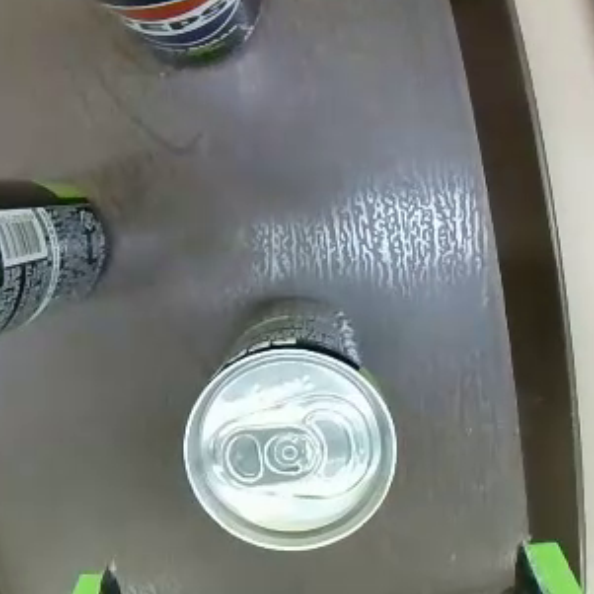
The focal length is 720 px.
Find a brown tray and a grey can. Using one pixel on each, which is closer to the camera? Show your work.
Brown tray: pixel (334, 166), depth ≈ 27.1 cm
Grey can: pixel (291, 443), depth ≈ 16.6 cm
Comparison: 16.6 < 27.1
Closer to the camera: grey can
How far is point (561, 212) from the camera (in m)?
0.273
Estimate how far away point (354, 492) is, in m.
0.168
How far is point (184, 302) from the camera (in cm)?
28.4
